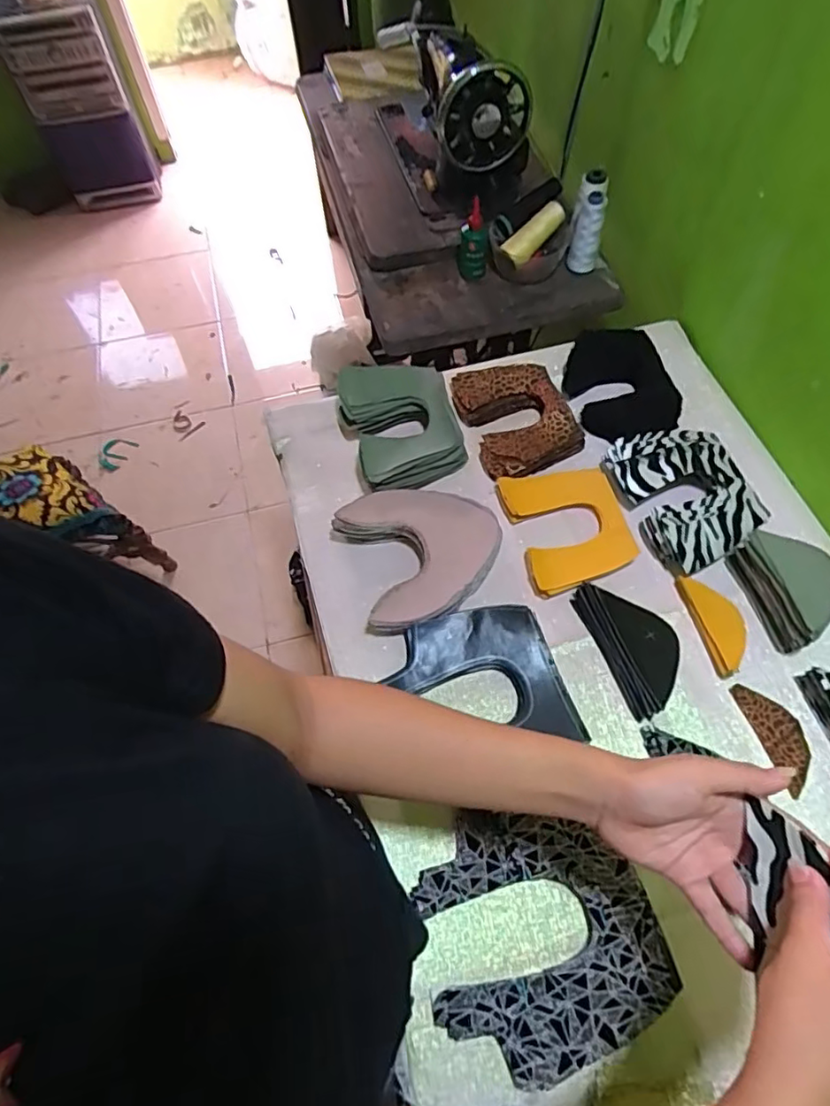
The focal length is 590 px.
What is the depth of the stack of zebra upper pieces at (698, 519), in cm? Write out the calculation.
Edges: (637, 435), (722, 559)
Actual size ≈ 17.5 cm
Size in the image = √((722 − 637)² + (559 − 435)²) = 150 px
Distance from the camera = focal length × actual size ÷ size in the image = 590 × 17.5 ÷ 150 = 68.8 cm
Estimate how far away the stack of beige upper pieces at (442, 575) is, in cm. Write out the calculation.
Edges: (332, 531), (502, 533)
Actual size ≈ 19.3 cm
Size in the image = √((502 − 332)² + (533 − 531)²) = 170 px
Distance from the camera = focal length × actual size ÷ size in the image = 590 × 19.3 ÷ 170 = 67.0 cm
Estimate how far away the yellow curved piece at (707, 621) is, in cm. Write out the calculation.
Edges: (683, 576), (731, 676)
Actual size ≈ 11.7 cm
Size in the image = √((731 − 683)² + (676 − 576)²) = 111 px
Distance from the camera = focal length × actual size ÷ size in the image = 590 × 11.7 ÷ 111 = 62.2 cm
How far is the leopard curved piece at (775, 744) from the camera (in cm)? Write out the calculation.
Edges: (735, 684), (800, 793)
Actual size ≈ 12.5 cm
Size in the image = √((800 − 735)² + (793 − 684)²) = 127 px
Distance from the camera = focal length × actual size ÷ size in the image = 590 × 12.5 ÷ 127 = 58.1 cm
